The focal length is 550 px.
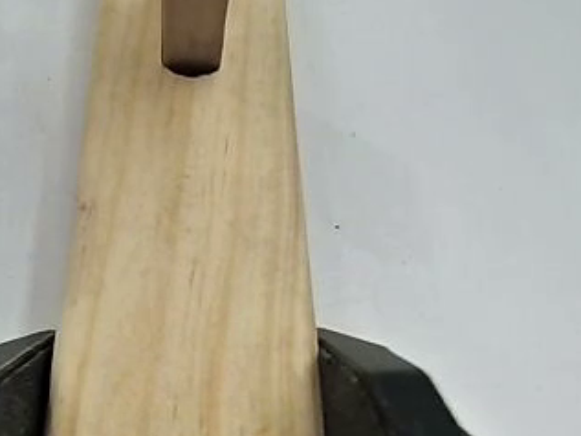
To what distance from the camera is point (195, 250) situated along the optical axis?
9.2cm

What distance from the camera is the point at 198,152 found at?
0.102 meters

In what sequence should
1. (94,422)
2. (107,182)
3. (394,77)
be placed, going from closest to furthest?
1. (94,422)
2. (107,182)
3. (394,77)

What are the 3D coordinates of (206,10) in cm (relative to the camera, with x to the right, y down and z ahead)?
(-1.5, -3.6, 10.5)

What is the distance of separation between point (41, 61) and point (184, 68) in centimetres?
3.7

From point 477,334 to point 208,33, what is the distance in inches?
3.07

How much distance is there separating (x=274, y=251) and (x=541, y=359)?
2.47 inches

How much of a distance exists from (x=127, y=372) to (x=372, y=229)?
0.065m

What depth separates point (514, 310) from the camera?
12.5cm

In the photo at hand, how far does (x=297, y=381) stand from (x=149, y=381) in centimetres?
2.2

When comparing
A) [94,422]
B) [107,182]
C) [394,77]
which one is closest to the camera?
[94,422]

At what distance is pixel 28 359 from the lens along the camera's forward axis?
7.2 cm

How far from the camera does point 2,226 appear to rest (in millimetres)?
102

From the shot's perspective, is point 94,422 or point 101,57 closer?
point 94,422

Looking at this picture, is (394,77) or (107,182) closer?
(107,182)

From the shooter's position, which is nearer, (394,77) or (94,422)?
(94,422)

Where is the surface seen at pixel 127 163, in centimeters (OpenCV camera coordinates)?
(-2.9, -1.0, 9.9)

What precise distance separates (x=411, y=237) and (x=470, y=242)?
0.045 feet

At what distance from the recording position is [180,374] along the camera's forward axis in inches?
3.09

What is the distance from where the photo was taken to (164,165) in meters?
0.100

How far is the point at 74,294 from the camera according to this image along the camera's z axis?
0.084 metres

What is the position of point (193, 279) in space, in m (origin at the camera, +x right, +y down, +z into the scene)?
(-0.016, 0.010, 0.089)

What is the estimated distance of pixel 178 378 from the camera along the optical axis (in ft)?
0.256
